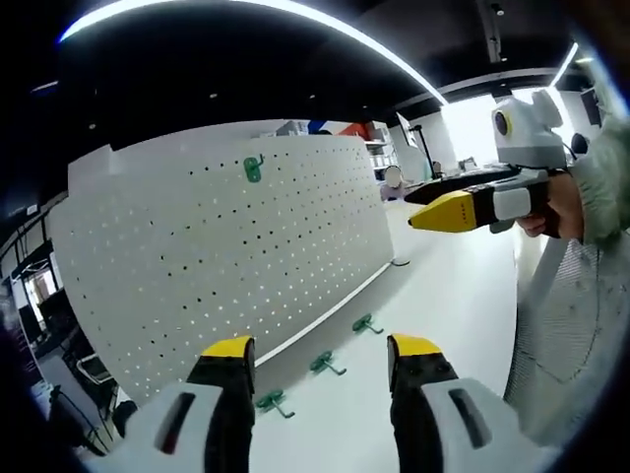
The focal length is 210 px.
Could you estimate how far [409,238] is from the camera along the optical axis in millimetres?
734

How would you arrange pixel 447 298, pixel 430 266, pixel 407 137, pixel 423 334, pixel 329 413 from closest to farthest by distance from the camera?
pixel 329 413 → pixel 423 334 → pixel 447 298 → pixel 430 266 → pixel 407 137

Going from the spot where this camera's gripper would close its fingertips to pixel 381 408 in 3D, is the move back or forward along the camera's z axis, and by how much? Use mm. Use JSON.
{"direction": "forward", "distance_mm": 50}

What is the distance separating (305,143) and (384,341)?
15.42 inches

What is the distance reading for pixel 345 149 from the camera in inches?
18.44

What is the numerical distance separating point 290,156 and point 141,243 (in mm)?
297

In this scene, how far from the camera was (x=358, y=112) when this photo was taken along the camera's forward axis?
3924 millimetres

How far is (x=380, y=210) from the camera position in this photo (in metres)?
0.553

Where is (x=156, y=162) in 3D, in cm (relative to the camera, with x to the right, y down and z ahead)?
(-23.4, -11.3, 21.5)

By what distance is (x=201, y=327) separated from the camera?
0.840 ft

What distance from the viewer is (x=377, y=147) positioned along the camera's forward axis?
4275 mm

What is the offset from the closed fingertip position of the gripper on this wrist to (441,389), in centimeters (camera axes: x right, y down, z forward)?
(4.7, 0.3, -7.4)

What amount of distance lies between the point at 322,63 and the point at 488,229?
9.540 feet

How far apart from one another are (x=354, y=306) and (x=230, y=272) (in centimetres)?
26.1

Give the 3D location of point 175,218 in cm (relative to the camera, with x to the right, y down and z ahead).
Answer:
(-20.1, -3.2, 24.1)

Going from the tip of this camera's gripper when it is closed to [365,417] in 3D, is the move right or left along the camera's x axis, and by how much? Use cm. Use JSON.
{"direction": "right", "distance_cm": 5.5}

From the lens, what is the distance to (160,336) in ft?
0.698

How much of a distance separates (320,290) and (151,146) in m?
2.957

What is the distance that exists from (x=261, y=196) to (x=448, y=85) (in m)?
5.270

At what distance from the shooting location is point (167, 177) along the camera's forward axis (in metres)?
0.230

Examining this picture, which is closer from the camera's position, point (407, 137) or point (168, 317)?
point (168, 317)

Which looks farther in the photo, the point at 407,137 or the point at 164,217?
the point at 407,137

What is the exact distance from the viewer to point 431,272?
444 mm

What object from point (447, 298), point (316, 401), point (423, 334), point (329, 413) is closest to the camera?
point (329, 413)

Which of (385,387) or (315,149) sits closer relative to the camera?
(385,387)

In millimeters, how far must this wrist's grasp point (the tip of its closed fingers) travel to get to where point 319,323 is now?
295

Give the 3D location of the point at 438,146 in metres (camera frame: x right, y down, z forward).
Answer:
(3.107, -2.460, 4.373)
